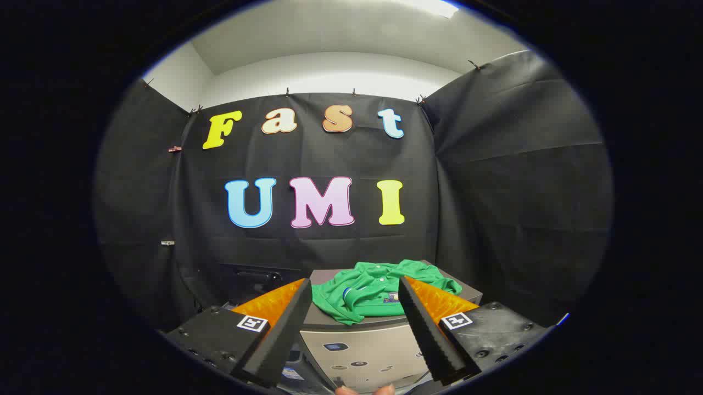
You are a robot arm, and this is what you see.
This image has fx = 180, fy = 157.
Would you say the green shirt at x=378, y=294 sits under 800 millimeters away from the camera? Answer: Yes.
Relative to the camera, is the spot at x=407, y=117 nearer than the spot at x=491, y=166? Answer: No.
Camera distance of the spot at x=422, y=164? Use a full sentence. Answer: From where the picture was taken, the spot at x=422, y=164 is about 1061 millimeters away.
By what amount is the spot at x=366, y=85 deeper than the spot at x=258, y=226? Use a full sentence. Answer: Subtracting the depth of the spot at x=258, y=226 from that of the spot at x=366, y=85 gives 260 millimeters.
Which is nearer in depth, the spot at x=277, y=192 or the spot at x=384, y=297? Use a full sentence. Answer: In the depth comparison of the spot at x=277, y=192 and the spot at x=384, y=297, the closer one is the spot at x=384, y=297.
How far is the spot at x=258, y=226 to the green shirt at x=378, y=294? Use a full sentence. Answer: From the spot at x=258, y=226 to the green shirt at x=378, y=294 it is 789 millimeters.
